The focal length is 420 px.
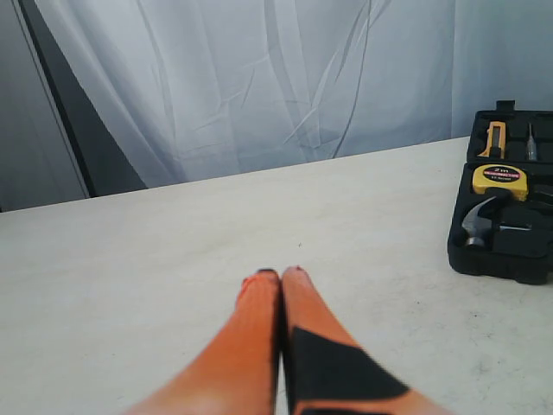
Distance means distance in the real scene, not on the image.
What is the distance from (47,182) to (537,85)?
33.98 inches

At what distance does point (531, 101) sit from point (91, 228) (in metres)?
0.717

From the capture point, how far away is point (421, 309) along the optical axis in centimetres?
39.7

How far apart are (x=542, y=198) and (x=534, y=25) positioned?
326 millimetres

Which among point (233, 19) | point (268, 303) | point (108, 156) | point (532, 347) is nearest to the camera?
point (268, 303)

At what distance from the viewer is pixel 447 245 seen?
44.0 cm

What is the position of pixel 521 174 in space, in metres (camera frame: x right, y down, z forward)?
(0.274, -0.016, 0.478)

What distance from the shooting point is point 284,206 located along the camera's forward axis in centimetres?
58.1

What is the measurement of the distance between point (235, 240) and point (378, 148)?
1.159 feet

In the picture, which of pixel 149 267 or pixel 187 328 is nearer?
pixel 187 328

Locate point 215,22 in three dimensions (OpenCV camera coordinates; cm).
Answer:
(-8.5, -23.9, 61.6)

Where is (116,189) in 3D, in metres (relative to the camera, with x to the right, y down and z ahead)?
(-0.312, 0.003, 0.839)

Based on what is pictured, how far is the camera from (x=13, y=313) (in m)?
0.463

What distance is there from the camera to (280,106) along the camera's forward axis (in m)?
0.702

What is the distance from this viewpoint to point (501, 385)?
0.333 metres

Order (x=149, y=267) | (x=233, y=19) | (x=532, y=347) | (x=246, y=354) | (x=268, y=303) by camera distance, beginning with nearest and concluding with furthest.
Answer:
1. (x=246, y=354)
2. (x=268, y=303)
3. (x=532, y=347)
4. (x=149, y=267)
5. (x=233, y=19)

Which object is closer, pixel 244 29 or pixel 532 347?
pixel 532 347

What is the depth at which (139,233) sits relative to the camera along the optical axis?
573mm

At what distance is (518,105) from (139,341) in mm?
673

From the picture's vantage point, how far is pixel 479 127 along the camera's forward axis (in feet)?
2.015

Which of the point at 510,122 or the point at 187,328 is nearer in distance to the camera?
the point at 187,328

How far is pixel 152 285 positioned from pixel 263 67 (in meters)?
0.369

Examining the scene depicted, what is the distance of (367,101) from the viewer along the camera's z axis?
704 millimetres
